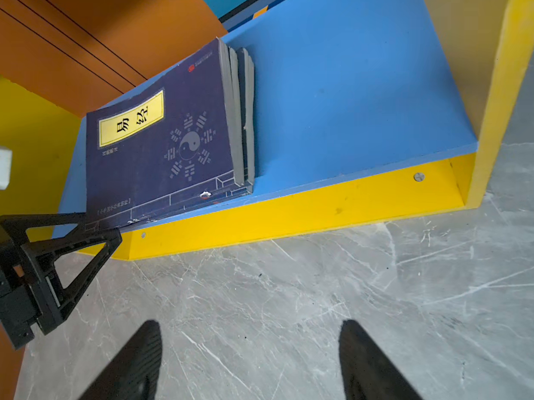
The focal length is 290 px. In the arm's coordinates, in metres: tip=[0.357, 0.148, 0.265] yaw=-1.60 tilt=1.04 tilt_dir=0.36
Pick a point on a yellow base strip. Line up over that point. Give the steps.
Yellow base strip: pixel (314, 206)
Spot straight below the gripper: (383, 324)
Gap right in the image ≈ -0.053 m
Gap up in the image ≈ 0.122 m
Image right, in the arm's axes = (cos(yaw), sin(yaw)) = (cos(-1.60), sin(-1.60)) = (-0.029, -1.000)
Image up, in the arm's axes = (-sin(yaw), cos(yaw)) = (1.000, -0.029)
Move = gap right × image right + gap up × image up = -0.053 × (-0.029, -1.000) + 0.122 × (1.000, -0.029) = (0.124, 0.049) m
Target = tip + move = (0.357, 0.148) + (0.124, 0.049) = (0.481, 0.197) m
Length of the move = √(0.124² + 0.049²) = 0.133 m
Lined up before moving (within 0.02 m)? 0.133 ≥ 0.02, so no
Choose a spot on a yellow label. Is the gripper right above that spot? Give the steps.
Yellow label: pixel (132, 119)
Spot straight below the gripper: (383, 324)
Gap right in the image ≈ -0.178 m
Gap up in the image ≈ 0.183 m
Image right, in the arm's axes = (cos(yaw), sin(yaw)) = (cos(-1.60), sin(-1.60)) = (-0.029, -1.000)
Image up, in the arm's axes = (-sin(yaw), cos(yaw)) = (1.000, -0.029)
Move = gap right × image right + gap up × image up = -0.178 × (-0.029, -1.000) + 0.183 × (1.000, -0.029) = (0.188, 0.173) m
Target = tip + move = (0.357, 0.148) + (0.188, 0.173) = (0.545, 0.321) m
Length of the move = √(0.188² + 0.173²) = 0.255 m
Lined up (within 0.02 m)? 0.255 ≥ 0.02, so no
